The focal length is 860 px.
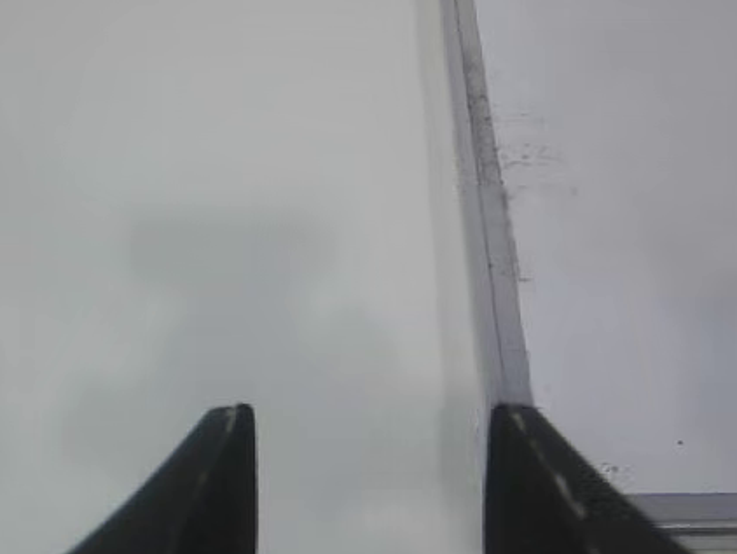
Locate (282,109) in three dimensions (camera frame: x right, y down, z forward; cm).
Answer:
(-4.6, -8.9, 45.2)

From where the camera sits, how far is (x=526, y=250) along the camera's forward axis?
381mm

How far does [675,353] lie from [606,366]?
28 millimetres

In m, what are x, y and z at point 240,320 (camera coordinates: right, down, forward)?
(-0.056, 0.019, 0.375)

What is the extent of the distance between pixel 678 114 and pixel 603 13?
0.278ft

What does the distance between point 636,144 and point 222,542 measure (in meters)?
0.361

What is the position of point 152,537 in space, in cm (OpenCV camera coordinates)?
(-2.1, 2.5, 8.4)

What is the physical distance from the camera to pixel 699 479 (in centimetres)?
31.9

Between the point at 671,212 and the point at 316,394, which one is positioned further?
the point at 671,212

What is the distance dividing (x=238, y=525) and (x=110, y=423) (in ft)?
0.849

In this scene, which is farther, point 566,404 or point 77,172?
point 77,172

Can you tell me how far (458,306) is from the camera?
0.374 meters

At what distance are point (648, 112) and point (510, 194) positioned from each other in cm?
8.9

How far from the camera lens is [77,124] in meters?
0.452

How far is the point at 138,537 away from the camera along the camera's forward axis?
0.084 m

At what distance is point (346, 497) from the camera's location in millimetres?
326

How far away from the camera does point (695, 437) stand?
0.328m

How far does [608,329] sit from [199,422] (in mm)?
170

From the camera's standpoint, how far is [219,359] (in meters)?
0.363

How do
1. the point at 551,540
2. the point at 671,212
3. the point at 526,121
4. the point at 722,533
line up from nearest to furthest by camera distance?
the point at 551,540
the point at 722,533
the point at 671,212
the point at 526,121

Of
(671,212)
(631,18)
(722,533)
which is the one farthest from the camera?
(631,18)

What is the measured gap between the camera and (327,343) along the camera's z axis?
36.6 centimetres

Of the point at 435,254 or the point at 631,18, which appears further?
the point at 631,18
